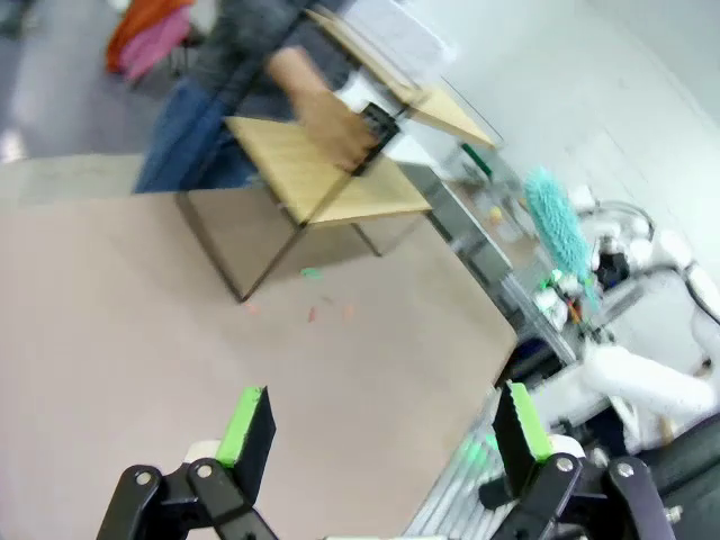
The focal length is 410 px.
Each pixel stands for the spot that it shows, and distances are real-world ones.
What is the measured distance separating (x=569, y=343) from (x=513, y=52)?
280.6cm

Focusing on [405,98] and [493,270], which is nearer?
[405,98]

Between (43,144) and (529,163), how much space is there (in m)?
3.618

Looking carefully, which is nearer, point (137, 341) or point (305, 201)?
point (137, 341)

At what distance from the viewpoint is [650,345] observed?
3148 millimetres

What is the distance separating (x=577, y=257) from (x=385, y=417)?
1.881 feet

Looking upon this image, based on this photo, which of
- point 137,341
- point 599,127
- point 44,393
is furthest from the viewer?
point 599,127

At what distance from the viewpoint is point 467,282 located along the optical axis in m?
1.180

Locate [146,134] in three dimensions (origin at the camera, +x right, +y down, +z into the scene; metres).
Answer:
(-1.248, -0.882, 1.940)

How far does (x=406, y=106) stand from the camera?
38.1cm

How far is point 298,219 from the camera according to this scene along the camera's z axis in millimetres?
491

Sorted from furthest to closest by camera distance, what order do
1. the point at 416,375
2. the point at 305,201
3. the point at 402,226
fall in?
the point at 402,226
the point at 416,375
the point at 305,201

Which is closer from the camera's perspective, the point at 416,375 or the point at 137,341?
the point at 137,341

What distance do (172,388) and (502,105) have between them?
3787mm

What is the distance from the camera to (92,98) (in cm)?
178.8

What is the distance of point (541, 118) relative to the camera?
10.549ft

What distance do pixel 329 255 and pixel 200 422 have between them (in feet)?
1.488

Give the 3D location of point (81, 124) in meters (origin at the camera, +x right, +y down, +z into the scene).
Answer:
(-1.511, -0.879, 1.637)

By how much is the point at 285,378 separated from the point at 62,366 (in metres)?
0.293

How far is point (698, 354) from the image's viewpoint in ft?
9.509

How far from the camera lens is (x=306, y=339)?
2.012ft

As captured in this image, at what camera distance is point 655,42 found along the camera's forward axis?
2.400m

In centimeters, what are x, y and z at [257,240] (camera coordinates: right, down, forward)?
(-19.2, -8.8, 68.1)
